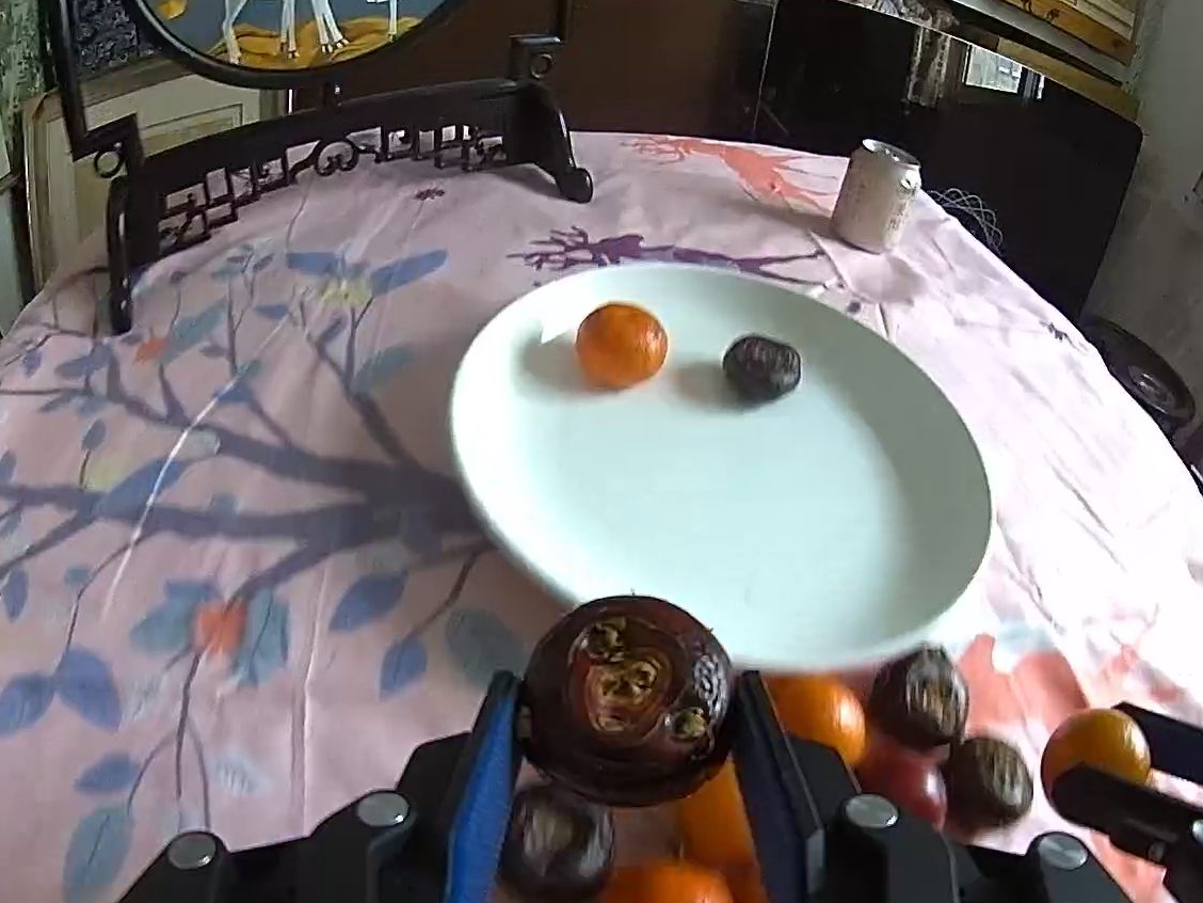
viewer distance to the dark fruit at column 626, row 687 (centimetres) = 11
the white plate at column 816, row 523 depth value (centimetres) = 28
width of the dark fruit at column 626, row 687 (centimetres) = 4
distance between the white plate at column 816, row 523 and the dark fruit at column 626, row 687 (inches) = 8
